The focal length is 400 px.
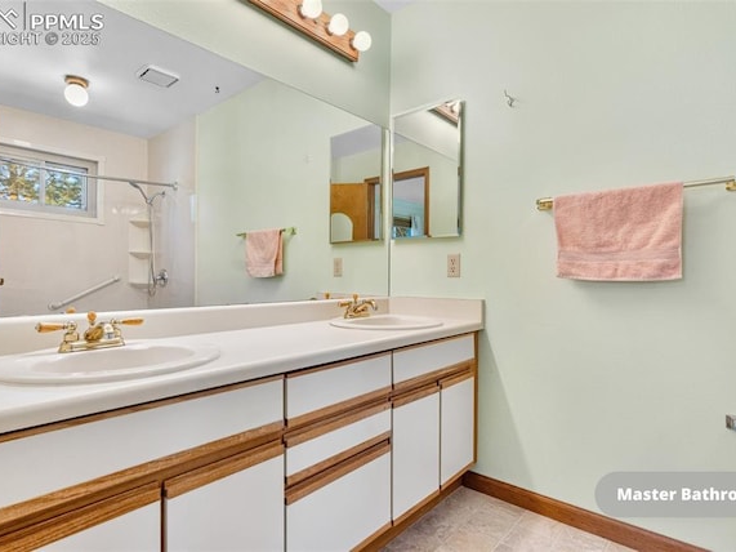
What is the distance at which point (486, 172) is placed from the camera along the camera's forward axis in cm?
194

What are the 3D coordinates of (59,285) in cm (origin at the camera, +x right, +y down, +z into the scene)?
(-89, 3, 112)

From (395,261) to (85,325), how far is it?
4.91 ft

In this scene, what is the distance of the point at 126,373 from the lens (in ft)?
2.56

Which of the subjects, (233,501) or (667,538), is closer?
(233,501)

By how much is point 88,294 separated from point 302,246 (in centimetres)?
91

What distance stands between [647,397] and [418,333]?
908mm

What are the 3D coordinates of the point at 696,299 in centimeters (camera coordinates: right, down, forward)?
(116, 8, 145)

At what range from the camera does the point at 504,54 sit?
1.89 meters

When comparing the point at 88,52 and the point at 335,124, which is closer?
the point at 88,52

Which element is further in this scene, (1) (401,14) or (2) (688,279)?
(1) (401,14)

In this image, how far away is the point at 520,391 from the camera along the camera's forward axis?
6.04ft

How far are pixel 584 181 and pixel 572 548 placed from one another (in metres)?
1.43

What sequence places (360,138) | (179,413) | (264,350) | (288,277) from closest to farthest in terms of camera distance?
(179,413)
(264,350)
(288,277)
(360,138)

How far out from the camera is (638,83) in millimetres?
1558

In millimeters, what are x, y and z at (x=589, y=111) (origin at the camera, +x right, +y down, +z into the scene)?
(905, -672, 1665)

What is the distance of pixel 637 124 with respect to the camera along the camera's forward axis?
5.12ft

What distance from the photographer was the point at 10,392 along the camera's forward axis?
69 cm

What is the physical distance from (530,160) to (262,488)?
1.66 meters

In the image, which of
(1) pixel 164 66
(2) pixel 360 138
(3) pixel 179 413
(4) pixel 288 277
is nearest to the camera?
(3) pixel 179 413

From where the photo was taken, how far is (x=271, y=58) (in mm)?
1715

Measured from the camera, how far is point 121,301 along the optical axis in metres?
1.24

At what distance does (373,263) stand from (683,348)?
54.2 inches
